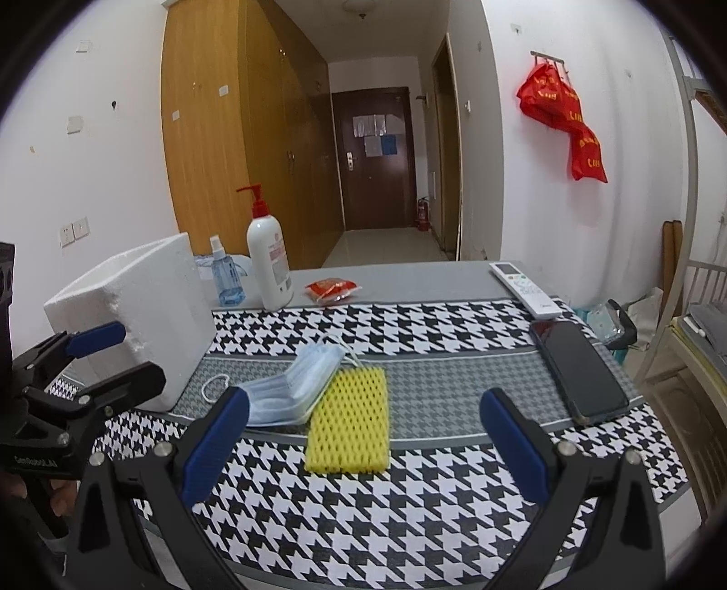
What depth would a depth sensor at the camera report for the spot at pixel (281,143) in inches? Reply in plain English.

It's about 65 inches away.

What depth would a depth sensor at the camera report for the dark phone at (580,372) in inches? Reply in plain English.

It's about 9 inches away.

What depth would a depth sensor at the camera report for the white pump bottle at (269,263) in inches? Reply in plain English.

It's about 16 inches away.

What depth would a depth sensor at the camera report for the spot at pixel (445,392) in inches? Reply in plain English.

It's about 10 inches away.

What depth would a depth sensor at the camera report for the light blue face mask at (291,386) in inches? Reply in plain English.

It's about 9 inches away.

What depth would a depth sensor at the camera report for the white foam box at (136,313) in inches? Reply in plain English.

It's about 8 inches away.

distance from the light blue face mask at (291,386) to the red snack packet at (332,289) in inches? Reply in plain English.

Roughly 9 inches in a straight line.

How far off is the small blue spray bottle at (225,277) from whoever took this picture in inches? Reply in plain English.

18 inches or so.

